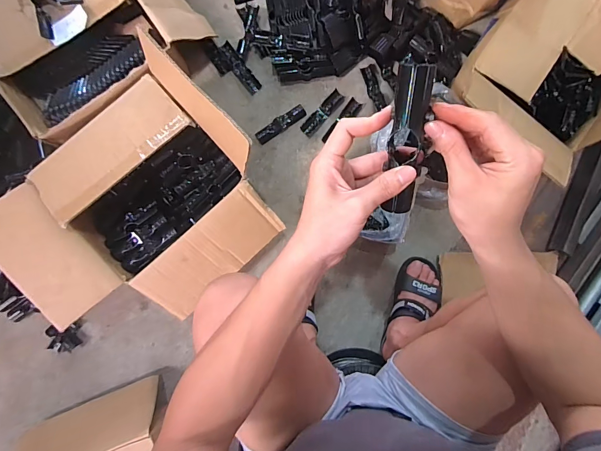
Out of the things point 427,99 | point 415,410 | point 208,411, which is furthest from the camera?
point 415,410

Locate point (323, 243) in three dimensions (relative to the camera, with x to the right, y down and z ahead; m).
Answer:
(0.021, 0.017, 0.306)

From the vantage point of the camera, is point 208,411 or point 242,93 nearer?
point 208,411

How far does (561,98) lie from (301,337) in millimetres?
731

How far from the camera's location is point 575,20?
2.295ft

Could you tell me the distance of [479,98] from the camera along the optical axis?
2.105ft

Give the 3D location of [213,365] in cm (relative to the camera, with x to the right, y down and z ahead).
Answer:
(-8.3, 13.6, 34.1)

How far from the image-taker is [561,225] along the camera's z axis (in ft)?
2.596

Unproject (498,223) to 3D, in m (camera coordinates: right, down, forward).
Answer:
(0.169, -0.002, 0.281)

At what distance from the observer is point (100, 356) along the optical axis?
2.705 feet

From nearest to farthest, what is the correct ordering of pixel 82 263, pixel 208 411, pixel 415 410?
pixel 208 411 < pixel 415 410 < pixel 82 263

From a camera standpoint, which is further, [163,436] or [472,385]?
[472,385]

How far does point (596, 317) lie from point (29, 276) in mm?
1199

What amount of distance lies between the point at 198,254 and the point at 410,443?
49.3 cm

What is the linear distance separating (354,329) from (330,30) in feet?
2.309

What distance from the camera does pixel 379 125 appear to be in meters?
0.301

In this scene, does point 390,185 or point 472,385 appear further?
point 472,385

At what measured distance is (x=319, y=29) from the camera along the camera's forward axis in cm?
80.0

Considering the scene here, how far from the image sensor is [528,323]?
32.3cm

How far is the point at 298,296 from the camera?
0.331m

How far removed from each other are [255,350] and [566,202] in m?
0.856

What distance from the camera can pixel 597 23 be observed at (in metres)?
0.701

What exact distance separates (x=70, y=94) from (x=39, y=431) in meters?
0.703
